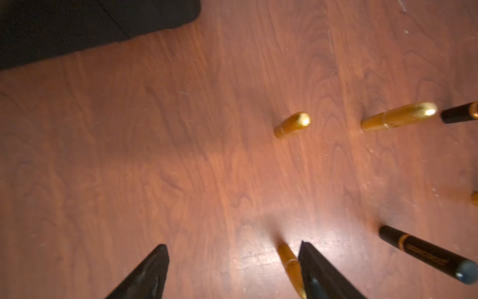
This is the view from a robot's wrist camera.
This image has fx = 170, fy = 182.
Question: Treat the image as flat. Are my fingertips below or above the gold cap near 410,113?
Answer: below

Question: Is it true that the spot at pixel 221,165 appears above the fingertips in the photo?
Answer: yes

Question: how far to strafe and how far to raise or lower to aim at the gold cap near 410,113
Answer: 17.7 cm right, then 4.6 cm up

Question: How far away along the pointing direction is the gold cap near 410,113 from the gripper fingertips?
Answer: ~10.5 cm

